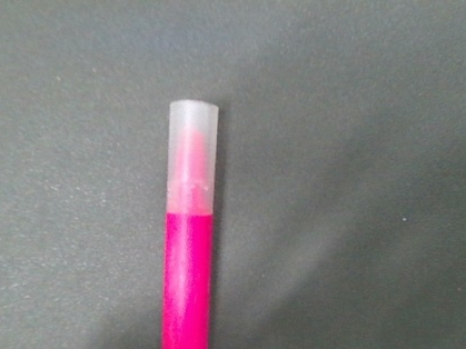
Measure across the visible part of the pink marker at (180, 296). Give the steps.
Actual size ≈ 1.6 cm
Edges: (163, 296), (209, 298)
Size in the image = sqrt((209 - 163)^2 + (298 - 296)^2) = 46 px
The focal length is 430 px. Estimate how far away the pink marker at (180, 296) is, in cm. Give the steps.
Distance = focal length * actual size / size in the image = 430 * 1.6 / 46 = 15.0 cm
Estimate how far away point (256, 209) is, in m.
0.153
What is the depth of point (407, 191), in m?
0.154
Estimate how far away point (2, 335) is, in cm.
15.4
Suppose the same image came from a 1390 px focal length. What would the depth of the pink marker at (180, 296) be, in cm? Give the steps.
Distance = focal length * actual size / size in the image = 1390 * 1.6 / 46 = 48.3 cm
